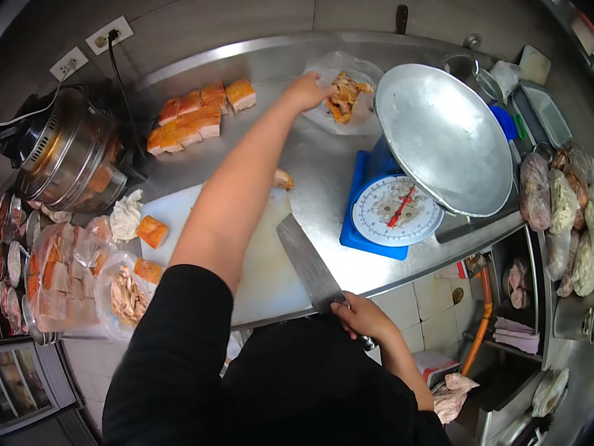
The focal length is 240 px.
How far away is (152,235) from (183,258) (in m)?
0.328

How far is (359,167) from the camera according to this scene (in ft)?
1.921

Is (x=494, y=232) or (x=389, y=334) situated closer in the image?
(x=389, y=334)

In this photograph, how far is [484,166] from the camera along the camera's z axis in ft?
1.028

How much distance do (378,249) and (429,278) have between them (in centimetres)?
123.1

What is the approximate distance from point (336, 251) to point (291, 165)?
250mm

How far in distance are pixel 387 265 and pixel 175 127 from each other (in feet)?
2.201

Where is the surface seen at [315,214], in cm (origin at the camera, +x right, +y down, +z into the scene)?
(4.6, -2.1, 57.0)

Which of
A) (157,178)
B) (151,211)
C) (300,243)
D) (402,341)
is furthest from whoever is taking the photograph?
(157,178)

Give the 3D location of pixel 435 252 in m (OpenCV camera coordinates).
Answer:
(0.381, 0.080, 0.563)

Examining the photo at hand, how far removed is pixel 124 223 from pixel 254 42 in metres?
0.611

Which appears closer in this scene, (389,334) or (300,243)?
(389,334)

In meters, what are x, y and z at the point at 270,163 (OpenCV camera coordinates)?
(-0.034, -0.079, 0.305)

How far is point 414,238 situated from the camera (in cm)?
50.3

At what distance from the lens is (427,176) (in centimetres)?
31.0

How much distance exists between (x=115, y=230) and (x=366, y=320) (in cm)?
63.9

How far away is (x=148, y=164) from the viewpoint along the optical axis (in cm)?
58.8

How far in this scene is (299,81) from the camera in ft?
1.201

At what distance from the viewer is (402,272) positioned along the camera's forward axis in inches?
21.69

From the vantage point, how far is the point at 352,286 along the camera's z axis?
0.536 meters

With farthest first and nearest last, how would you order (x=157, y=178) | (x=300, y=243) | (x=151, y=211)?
(x=157, y=178) → (x=151, y=211) → (x=300, y=243)

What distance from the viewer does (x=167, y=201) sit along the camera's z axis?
0.565 meters

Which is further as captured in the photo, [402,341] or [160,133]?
[160,133]
